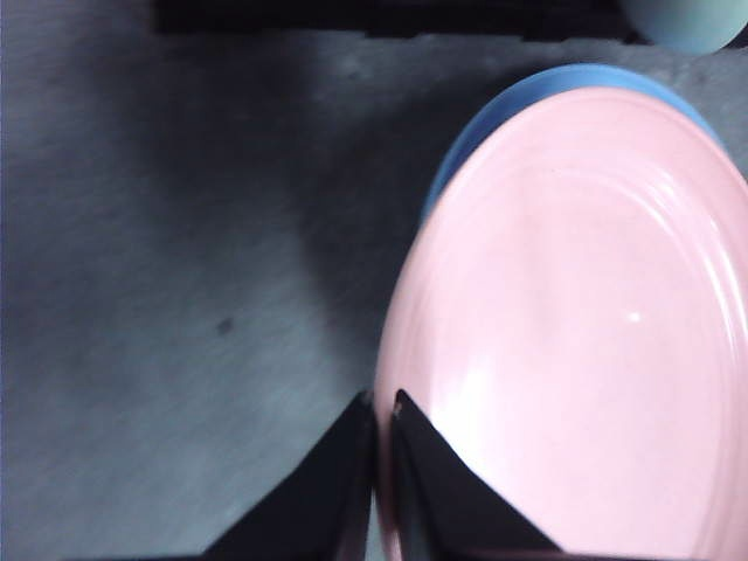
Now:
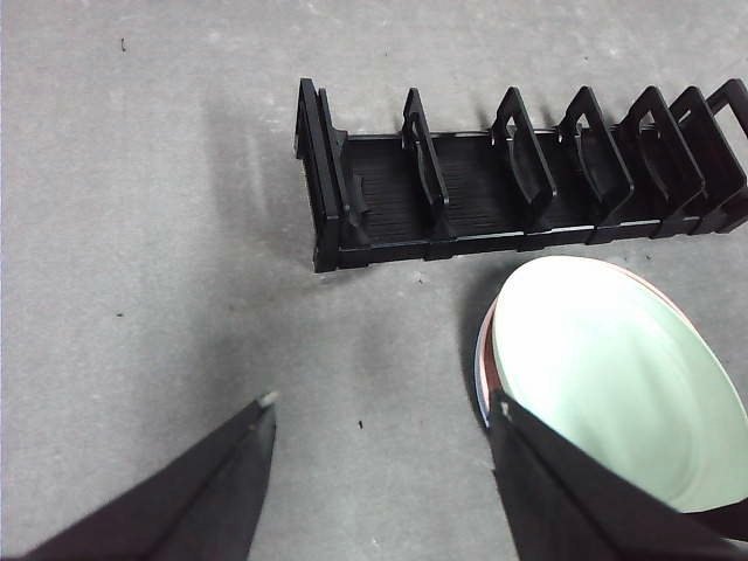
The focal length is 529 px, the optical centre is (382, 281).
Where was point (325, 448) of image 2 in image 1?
[166, 361]
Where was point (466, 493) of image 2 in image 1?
hidden
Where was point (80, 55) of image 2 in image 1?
out of view
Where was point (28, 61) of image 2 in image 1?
out of view
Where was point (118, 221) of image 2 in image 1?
out of view
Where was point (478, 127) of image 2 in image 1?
out of view
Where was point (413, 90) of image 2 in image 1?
out of view
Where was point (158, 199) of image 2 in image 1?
out of view
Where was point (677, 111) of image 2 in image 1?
out of view
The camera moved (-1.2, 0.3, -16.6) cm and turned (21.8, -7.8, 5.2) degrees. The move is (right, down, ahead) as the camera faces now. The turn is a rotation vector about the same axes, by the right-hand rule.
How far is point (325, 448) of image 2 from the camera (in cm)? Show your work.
Match in image 1: (166, 361)
Lens distortion: small
Without the rotation = (166, 361) rotated by (-21.8, 7.8, -5.2) degrees = (240, 601)
Parallax in y = 601 - 448 = 153 px
Pixels from centre = 601 - 281 = 320 px
Depth = (focal length * move down - pixels from centre * move ahead) / parallax = (529 * 0.3 - 320 * (-16.6)) / 153 = (158.7 - (-5312)) / 153 = 5470.7 / 153 = 35.8 cm
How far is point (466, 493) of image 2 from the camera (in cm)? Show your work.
Match in image 1: hidden, so can't triangulate
Depth ~ 36.2 cm
